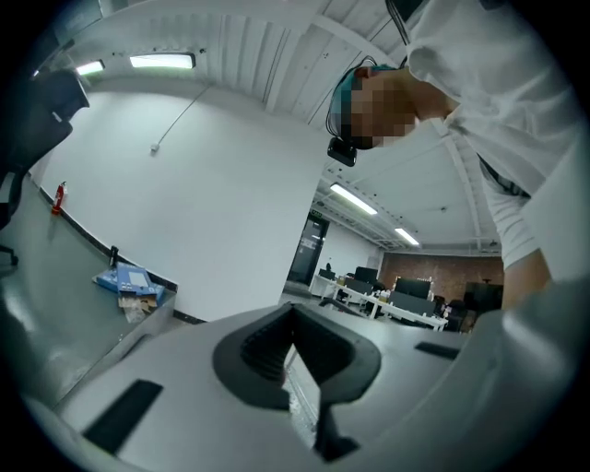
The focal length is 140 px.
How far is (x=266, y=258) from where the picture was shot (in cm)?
138.0

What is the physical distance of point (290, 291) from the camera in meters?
3.760

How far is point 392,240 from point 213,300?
16.593 ft

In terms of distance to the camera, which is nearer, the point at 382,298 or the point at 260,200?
the point at 260,200

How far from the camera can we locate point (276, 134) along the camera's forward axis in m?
1.436

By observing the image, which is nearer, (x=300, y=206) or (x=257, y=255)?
(x=257, y=255)

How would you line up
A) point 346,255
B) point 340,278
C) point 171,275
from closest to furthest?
point 171,275 < point 340,278 < point 346,255

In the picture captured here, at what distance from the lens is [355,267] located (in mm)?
4680

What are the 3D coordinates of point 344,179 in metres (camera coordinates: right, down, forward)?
(0.984, -1.160, 2.623)

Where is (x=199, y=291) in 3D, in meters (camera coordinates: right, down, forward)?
(-0.920, 0.532, 1.127)

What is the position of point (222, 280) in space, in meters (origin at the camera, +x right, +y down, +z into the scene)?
(-0.702, 0.427, 1.215)

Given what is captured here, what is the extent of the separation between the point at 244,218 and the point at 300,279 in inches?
133.76

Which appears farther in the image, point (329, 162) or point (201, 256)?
point (329, 162)

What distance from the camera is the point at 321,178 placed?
2530mm

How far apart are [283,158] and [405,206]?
9.173 feet

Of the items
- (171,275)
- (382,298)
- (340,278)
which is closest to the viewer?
(171,275)

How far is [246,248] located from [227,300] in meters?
0.563

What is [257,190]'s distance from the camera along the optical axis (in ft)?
4.441

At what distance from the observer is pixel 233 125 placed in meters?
1.252

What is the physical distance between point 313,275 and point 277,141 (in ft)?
12.476

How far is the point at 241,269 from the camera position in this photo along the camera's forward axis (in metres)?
1.287

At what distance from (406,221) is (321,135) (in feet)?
10.349

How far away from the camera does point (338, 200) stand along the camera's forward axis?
334.2 centimetres
